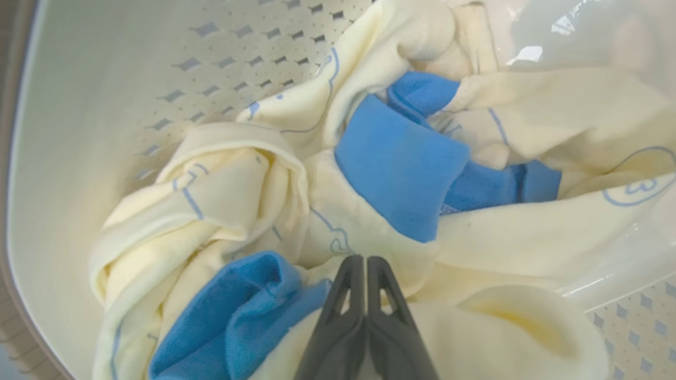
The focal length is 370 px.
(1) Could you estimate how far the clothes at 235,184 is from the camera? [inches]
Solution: 5.7 in
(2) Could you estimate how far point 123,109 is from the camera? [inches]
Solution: 5.9 in
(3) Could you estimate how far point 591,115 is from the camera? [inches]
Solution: 5.8 in
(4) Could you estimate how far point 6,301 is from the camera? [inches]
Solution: 5.0 in
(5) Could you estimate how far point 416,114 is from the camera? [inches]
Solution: 6.3 in
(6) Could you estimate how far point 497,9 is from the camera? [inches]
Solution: 6.3 in
